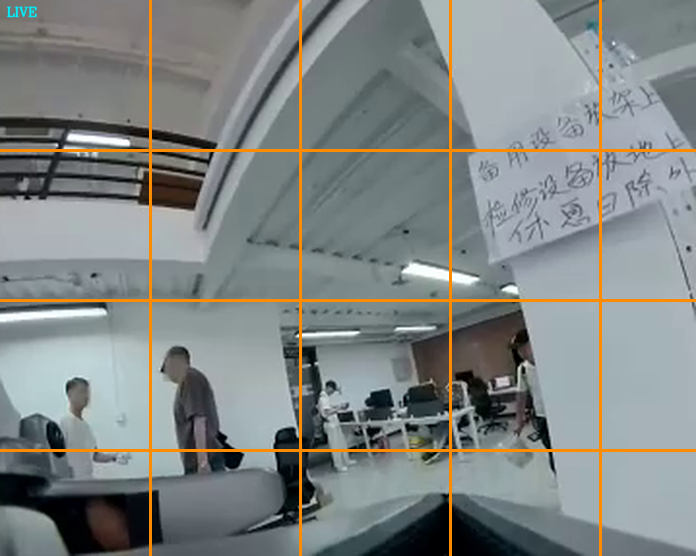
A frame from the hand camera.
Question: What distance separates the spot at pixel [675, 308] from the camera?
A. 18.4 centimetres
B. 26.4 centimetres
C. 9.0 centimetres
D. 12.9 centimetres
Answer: A. 18.4 centimetres

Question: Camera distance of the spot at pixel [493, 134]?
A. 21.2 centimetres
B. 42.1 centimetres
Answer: B. 42.1 centimetres

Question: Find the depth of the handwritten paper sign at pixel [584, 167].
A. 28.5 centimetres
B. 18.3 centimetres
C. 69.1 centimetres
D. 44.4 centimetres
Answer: A. 28.5 centimetres

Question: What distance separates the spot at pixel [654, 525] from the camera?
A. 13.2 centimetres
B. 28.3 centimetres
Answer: A. 13.2 centimetres

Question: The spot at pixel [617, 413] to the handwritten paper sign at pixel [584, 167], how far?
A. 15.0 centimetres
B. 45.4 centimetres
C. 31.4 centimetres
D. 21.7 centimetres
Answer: C. 31.4 centimetres

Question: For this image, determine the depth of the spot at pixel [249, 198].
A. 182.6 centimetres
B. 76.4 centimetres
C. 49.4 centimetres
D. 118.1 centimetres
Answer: A. 182.6 centimetres

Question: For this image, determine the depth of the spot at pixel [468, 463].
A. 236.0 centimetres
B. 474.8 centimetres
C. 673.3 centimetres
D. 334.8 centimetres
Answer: D. 334.8 centimetres

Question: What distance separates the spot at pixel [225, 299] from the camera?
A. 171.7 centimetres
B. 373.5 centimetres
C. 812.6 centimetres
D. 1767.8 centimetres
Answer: B. 373.5 centimetres

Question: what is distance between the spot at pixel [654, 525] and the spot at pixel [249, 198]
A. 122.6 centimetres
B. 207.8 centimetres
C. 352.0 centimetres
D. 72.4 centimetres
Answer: B. 207.8 centimetres

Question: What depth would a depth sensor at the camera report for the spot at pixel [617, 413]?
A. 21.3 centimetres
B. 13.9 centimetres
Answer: A. 21.3 centimetres

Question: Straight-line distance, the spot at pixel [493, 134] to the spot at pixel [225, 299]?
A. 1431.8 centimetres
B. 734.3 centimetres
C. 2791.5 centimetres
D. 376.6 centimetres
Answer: D. 376.6 centimetres

